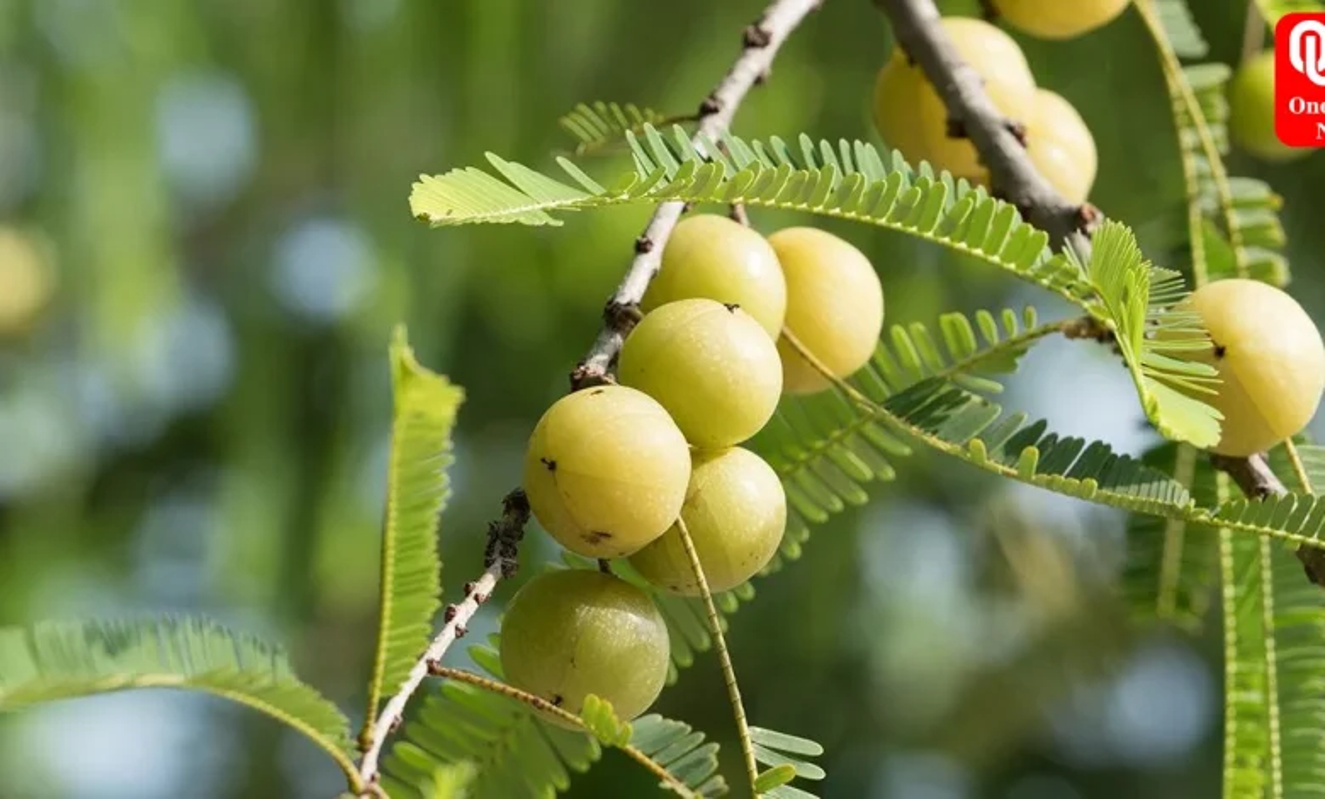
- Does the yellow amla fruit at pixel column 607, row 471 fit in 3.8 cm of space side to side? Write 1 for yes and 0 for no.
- 1
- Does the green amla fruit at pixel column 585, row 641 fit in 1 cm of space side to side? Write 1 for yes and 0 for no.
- 0
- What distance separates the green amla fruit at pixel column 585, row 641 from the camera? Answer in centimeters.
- 36.1 cm from the camera.
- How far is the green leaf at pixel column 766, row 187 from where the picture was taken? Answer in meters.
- The depth is 0.375 m.
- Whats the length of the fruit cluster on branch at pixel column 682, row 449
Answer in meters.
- Maybe 0.091 m.
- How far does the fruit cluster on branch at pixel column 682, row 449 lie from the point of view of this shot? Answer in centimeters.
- The depth is 35.9 cm.
